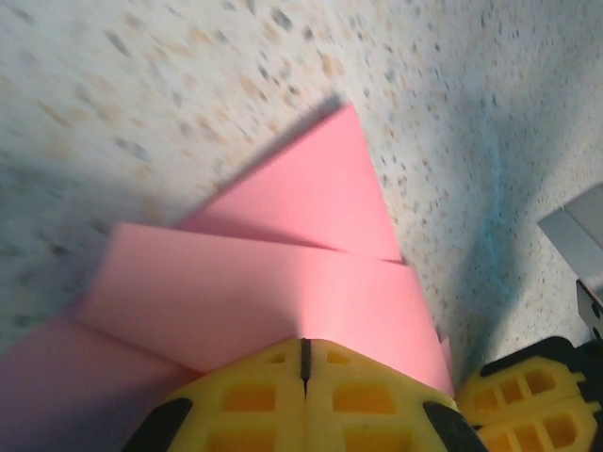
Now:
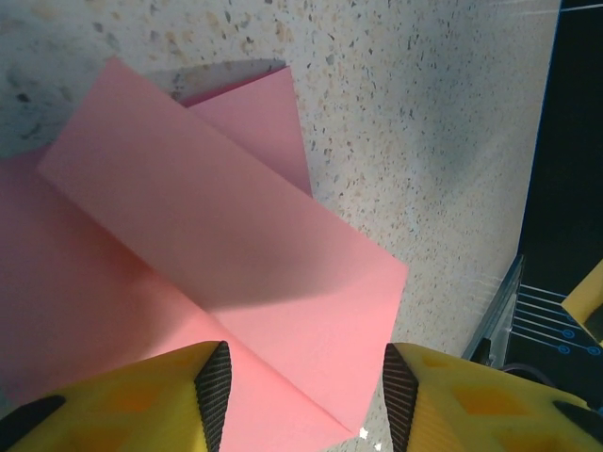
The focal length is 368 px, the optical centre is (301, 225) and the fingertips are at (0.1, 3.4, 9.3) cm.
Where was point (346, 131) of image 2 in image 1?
[420, 150]
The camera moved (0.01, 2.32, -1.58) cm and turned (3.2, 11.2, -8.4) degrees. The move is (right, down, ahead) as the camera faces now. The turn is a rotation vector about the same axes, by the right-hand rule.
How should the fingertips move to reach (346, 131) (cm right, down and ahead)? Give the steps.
Match in image 1: (420, 150)
Lens distortion: small
With the camera's turn undone = (420, 150) rotated by (-3.2, -11.2, 8.4) degrees = (351, 186)
Disparity in y = 186 - 131 = 55 px
Pixels from centre = 186 - 225 = -39 px
Depth = (focal length * move down - pixels from centre * move ahead) / disparity = (368 * 2.32 - (-39) * (-1.58)) / 55 = (853.76 - 61.62) / 55 = 792.14 / 55 = 14.4 cm
Right of the camera = (x - centre x) * depth / focal length = (346 - 301) * 14.4 / 368 = 1.8 cm
Down from the camera = (y - centre y) * depth / focal length = (131 - 225) * 14.4 / 368 = -3.7 cm
From the fingertips = (right, down, depth) - fingertips = (1.8, -3.7, 14.4) - (0.1, 3.4, 9.3) = (1.7, -7.1, 5.1) cm
If I closed now, would that point be between the fingertips? no
